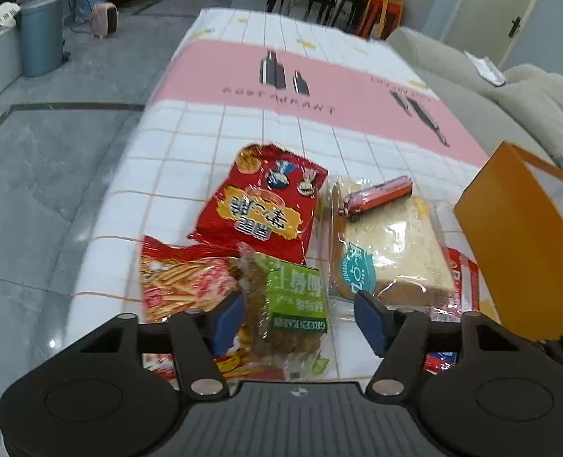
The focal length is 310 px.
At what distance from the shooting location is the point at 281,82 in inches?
17.29

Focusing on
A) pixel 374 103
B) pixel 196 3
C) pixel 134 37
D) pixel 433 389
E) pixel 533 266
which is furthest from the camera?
pixel 196 3

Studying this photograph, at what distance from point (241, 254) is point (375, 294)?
98 millimetres

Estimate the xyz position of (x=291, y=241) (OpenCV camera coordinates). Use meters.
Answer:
(0.007, 0.009, 0.222)

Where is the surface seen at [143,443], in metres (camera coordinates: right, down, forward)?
(-0.025, 0.038, 0.041)

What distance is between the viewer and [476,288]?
25.2cm

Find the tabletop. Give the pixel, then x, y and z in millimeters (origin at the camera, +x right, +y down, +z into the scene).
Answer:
(198, 163), at (-79, -61, 280)

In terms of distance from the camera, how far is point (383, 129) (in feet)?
1.387

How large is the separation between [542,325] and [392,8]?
2.872m

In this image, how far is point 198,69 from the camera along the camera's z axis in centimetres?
41.6

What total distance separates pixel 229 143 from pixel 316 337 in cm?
21.7

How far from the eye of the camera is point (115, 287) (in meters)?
0.187

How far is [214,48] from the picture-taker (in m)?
0.492

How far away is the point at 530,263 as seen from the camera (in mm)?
214

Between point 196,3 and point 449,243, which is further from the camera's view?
point 196,3

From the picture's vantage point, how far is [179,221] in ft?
0.767

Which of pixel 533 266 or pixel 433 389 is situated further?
pixel 533 266

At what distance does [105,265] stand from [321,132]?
287 mm
